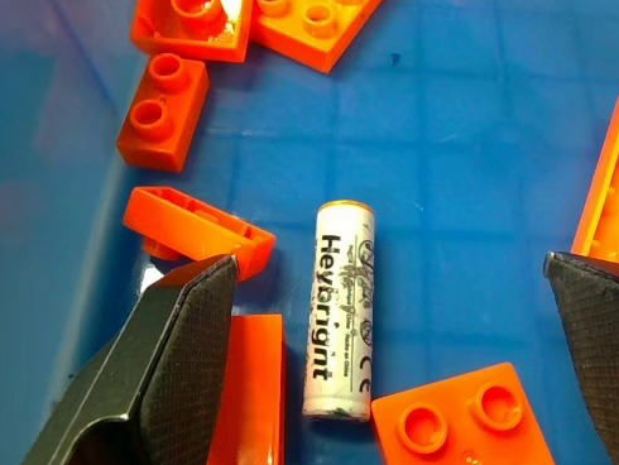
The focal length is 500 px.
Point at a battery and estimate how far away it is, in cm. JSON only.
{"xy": [340, 307], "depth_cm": 11.2}
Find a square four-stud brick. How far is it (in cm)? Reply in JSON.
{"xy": [473, 464], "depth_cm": 9.9}
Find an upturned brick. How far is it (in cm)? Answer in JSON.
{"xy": [245, 406], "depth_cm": 10.3}
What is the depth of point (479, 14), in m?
0.169
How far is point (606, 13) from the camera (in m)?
0.171
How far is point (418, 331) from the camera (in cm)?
12.1
